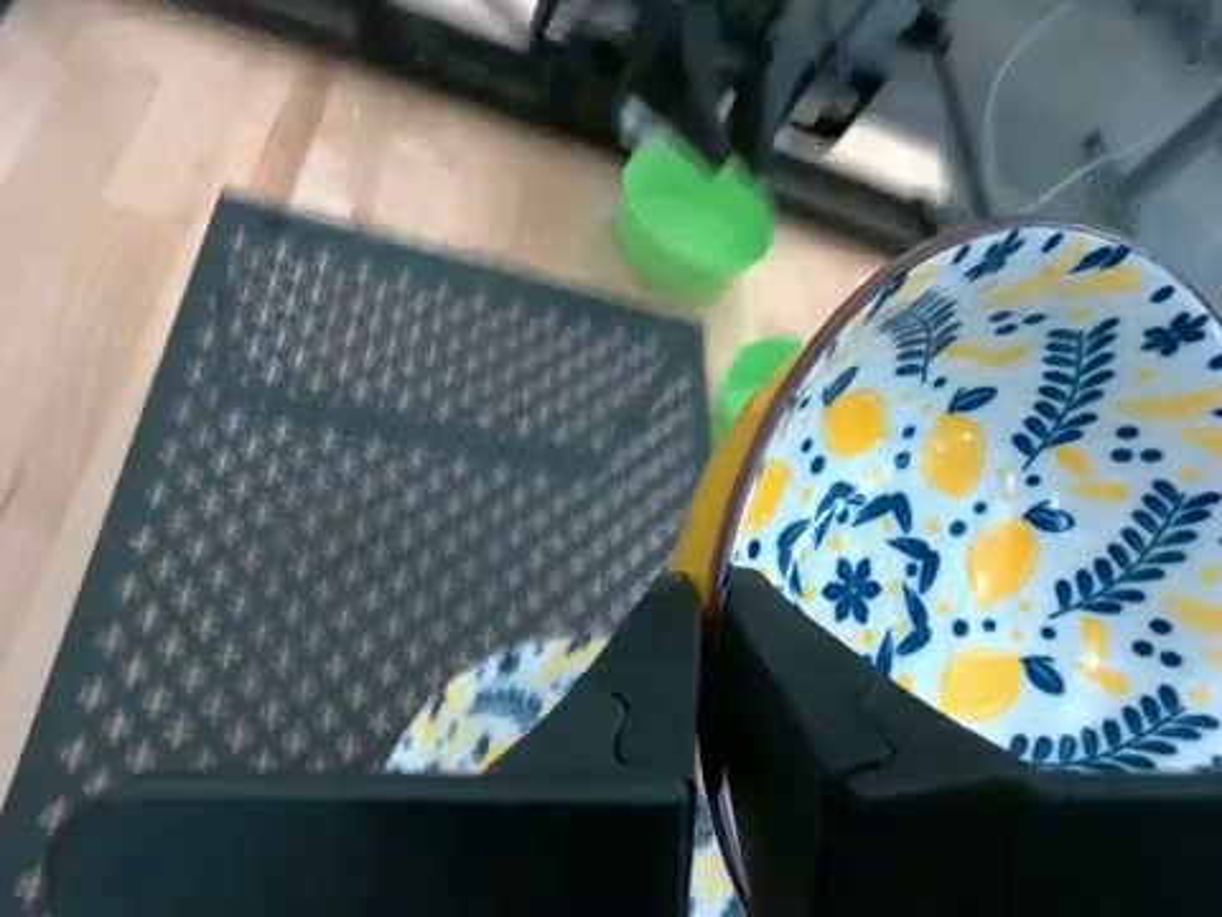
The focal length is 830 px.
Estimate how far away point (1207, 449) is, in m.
0.147
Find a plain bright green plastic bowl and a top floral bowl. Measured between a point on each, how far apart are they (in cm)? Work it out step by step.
Plain bright green plastic bowl: pixel (698, 215), depth ≈ 61.9 cm
Top floral bowl: pixel (1009, 508), depth ≈ 15.7 cm
Offset in the image plane ≈ 19.6 cm
Depth offset = 61.9 − 15.7 = 46.2 cm
Straight-line distance = √(offset in the image plane² + depth offset²) = √(19.6² + 46.2²) = 50.2 cm
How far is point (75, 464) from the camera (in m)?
0.369
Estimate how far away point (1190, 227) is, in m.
2.882
